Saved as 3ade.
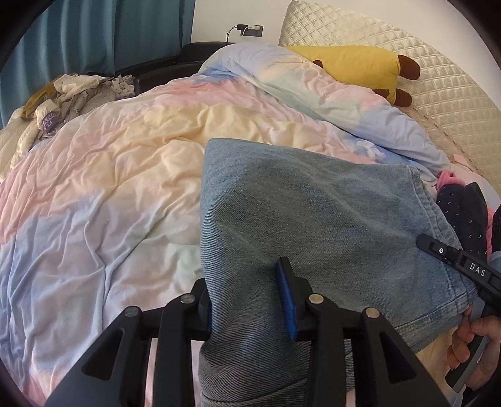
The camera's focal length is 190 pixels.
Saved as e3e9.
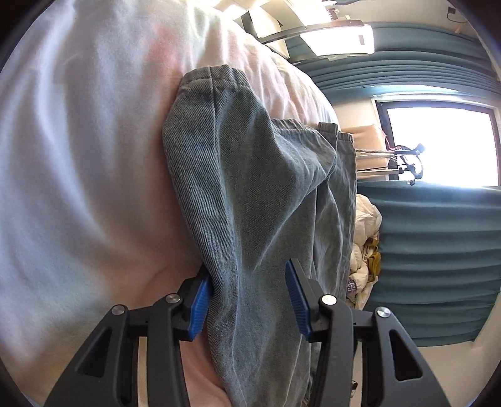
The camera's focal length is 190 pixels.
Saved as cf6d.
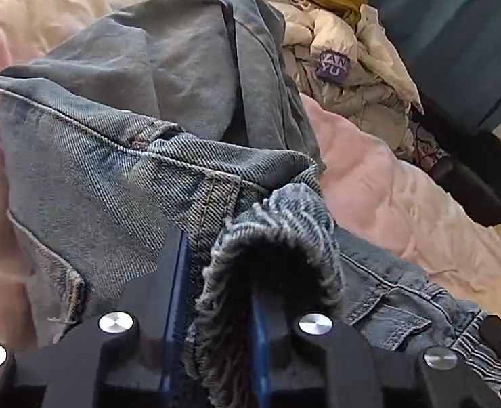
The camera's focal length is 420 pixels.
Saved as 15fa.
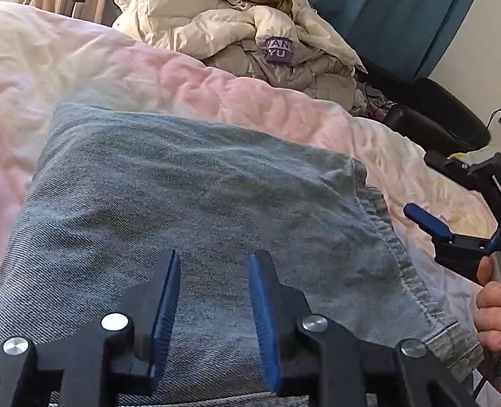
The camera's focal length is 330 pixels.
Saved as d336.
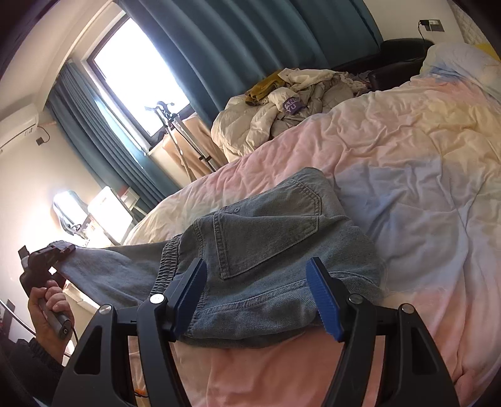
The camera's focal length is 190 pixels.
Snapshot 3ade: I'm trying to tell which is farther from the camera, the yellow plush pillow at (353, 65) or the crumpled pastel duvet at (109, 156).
yellow plush pillow
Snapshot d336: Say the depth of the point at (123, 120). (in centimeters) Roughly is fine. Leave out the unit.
136
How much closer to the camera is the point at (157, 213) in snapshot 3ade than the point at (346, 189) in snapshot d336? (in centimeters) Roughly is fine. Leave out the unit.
7
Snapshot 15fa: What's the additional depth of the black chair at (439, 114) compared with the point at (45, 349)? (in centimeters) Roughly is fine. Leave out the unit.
143
